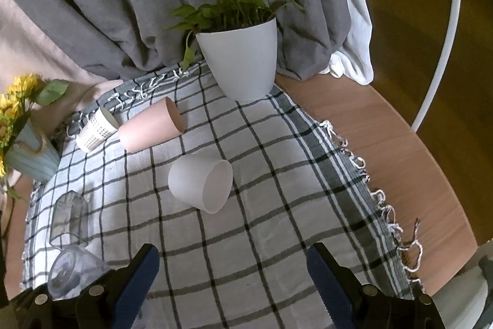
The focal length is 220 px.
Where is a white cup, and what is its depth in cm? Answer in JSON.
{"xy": [199, 181], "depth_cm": 24.3}
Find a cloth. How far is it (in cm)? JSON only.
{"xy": [234, 309], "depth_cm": 22.0}
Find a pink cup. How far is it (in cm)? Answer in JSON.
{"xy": [158, 123], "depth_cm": 33.1}
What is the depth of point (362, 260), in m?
0.213
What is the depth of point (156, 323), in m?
0.223
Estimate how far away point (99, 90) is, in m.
0.477
